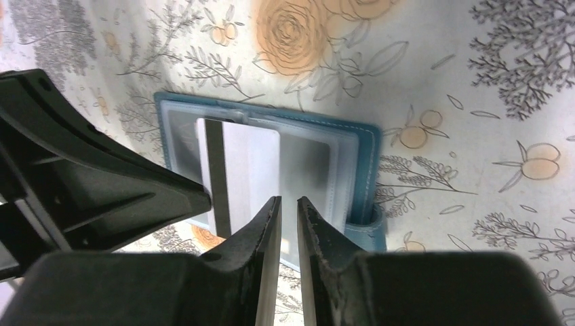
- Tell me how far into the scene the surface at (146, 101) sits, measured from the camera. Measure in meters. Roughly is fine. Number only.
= 0.22
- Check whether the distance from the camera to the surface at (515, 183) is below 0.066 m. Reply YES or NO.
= NO.
